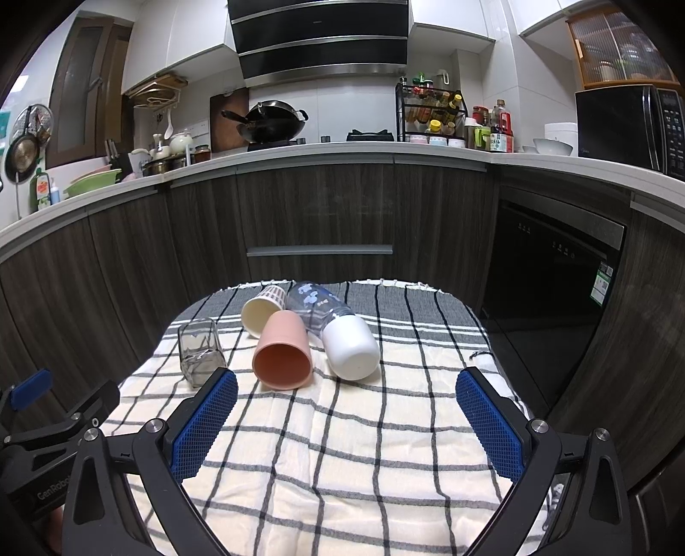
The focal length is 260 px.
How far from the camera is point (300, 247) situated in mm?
1009

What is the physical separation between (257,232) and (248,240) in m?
0.06

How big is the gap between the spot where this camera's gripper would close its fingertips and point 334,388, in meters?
0.21

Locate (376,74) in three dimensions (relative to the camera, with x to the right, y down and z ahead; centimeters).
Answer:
(16.0, -120.5, 107.3)

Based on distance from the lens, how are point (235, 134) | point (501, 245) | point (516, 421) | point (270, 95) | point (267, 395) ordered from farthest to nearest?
point (235, 134)
point (270, 95)
point (501, 245)
point (267, 395)
point (516, 421)

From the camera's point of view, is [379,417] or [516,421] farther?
[379,417]

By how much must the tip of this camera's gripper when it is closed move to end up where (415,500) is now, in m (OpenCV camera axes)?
(0.061, 0.150, 0.050)

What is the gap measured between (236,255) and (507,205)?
41.88 inches

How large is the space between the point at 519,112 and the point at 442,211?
612mm

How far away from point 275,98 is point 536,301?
158.0cm

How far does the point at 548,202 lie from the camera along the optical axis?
521mm

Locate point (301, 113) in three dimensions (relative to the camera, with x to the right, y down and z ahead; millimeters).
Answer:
(-201, -799, 963)

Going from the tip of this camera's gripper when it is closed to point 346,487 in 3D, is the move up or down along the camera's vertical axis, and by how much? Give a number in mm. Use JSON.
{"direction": "down", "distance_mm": 143}

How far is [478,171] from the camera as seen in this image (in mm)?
813

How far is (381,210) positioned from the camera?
36.32 inches

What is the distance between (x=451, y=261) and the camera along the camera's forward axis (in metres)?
0.99

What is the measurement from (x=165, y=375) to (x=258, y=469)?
0.738 feet

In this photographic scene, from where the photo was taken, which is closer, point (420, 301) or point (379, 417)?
point (379, 417)

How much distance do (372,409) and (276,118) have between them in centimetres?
112.9

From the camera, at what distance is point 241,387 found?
31.7 cm

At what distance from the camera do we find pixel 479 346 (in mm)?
373

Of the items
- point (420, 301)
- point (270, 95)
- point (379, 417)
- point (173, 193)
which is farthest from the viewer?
point (270, 95)

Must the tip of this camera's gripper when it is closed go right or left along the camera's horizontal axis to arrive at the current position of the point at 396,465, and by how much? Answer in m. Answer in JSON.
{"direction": "right", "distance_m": 0.048}

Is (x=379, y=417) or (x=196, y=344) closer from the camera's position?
(x=379, y=417)

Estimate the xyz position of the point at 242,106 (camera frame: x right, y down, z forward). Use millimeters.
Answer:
(-608, -1093, 1167)

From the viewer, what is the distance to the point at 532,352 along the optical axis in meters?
0.64

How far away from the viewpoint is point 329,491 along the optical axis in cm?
19.4
